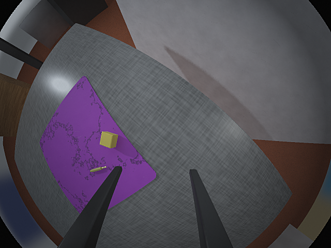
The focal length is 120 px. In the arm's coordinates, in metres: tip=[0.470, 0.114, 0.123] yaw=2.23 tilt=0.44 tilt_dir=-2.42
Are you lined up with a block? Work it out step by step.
Block: pixel (109, 139)
Where the gripper would land: (163, 149)
Error right in the picture ≈ -0.101 m
Error up in the picture ≈ 0.017 m
Picture right, in the arm's axes = (cos(yaw), sin(yaw)) = (cos(2.23), sin(2.23)) = (-0.612, 0.790)
Picture up, in the arm's axes = (-sin(yaw), cos(yaw)) = (-0.790, -0.612)
Move = error right × picture right + error up × picture up = -0.101 × (-0.612, 0.790) + 0.017 × (-0.790, -0.612) = (0.048, -0.090) m
Goal = tip + move = (0.470, 0.114) + (0.048, -0.090) = (0.518, 0.024) m
Distance to move = √(0.048² + (-0.090)²) = 0.102 m
Lined up (within 0.02 m)? 0.102 ≥ 0.02, so no
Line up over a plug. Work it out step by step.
Plug: pixel (97, 169)
Where the gripper would land: (163, 149)
Error right in the picture ≈ -0.145 m
Error up in the picture ≈ -0.053 m
Picture right, in the arm's axes = (cos(yaw), sin(yaw)) = (cos(2.23), sin(2.23)) = (-0.612, 0.790)
Picture up, in the arm's axes = (-sin(yaw), cos(yaw)) = (-0.790, -0.612)
Move = error right × picture right + error up × picture up = -0.145 × (-0.612, 0.790) + (-0.053) × (-0.790, -0.612) = (0.131, -0.082) m
Goal = tip + move = (0.470, 0.114) + (0.131, -0.082) = (0.601, 0.032) m
Distance to move = √(0.131² + (-0.082)²) = 0.155 m
Lined up to begin with (within 0.02 m)? 0.155 ≥ 0.02, so no
